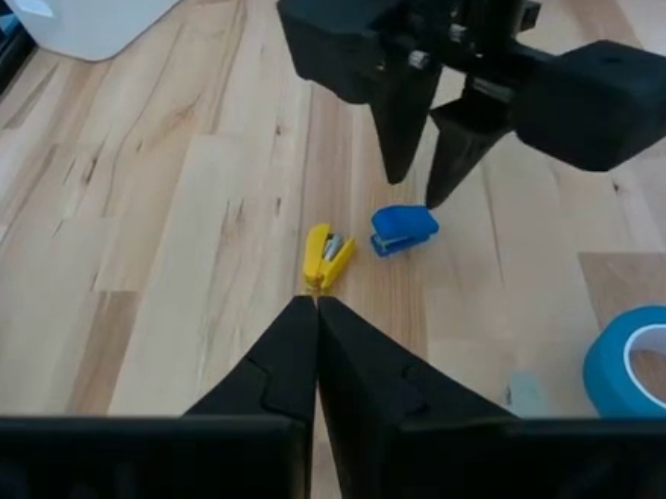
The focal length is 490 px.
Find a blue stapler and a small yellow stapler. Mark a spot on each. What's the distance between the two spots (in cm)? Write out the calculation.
Blue stapler: at (405, 225), depth: about 29.3 cm
Small yellow stapler: at (331, 247), depth: about 30.1 cm
Gap across the image: about 4.6 cm
Depth gap = 30.1 - 29.3 = 0.8 cm
Distance = sqrt(gap across the image^2 + depth gap^2) = sqrt(4.6^2 + 0.8^2) = 4.7 cm
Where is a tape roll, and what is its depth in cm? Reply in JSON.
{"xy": [660, 329], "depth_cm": 22.9}
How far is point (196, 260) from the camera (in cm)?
33.1
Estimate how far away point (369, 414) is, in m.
0.067
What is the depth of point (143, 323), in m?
0.308
